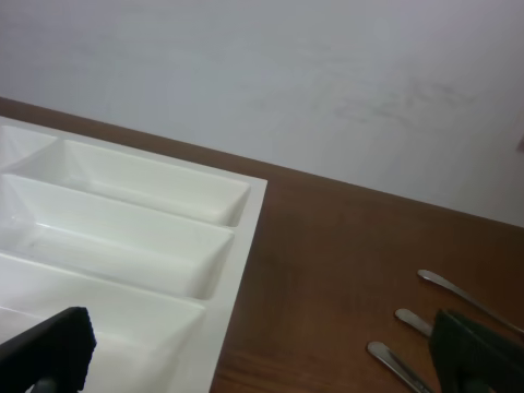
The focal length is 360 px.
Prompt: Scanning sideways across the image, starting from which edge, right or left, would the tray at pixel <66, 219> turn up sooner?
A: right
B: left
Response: B

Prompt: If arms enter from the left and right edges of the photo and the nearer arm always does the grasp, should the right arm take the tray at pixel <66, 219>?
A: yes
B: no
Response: B

